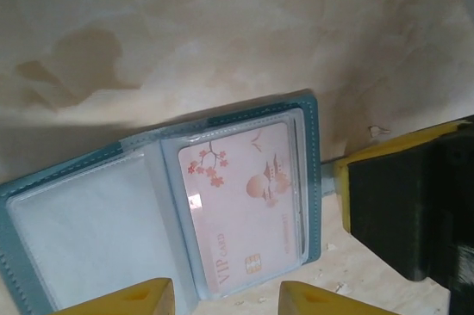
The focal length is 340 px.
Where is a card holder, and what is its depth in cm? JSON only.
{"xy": [206, 204], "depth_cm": 16.2}
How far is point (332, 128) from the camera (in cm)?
18.6
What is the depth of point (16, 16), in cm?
12.2
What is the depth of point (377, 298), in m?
0.257
